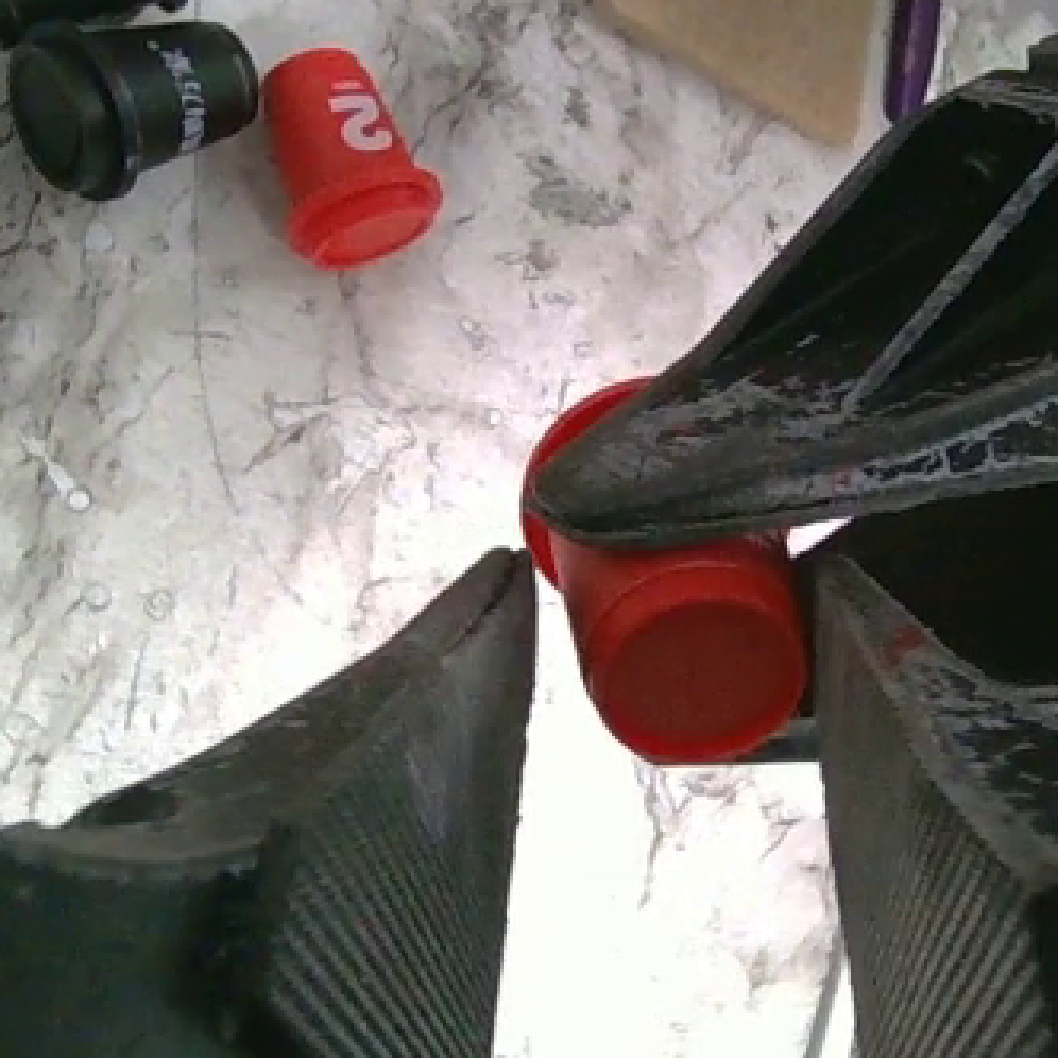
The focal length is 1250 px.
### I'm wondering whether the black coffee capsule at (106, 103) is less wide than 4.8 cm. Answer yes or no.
yes

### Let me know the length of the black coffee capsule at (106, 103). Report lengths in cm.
close to 4.7 cm

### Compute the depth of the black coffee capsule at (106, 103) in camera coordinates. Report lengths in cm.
Estimated at 24.3 cm.

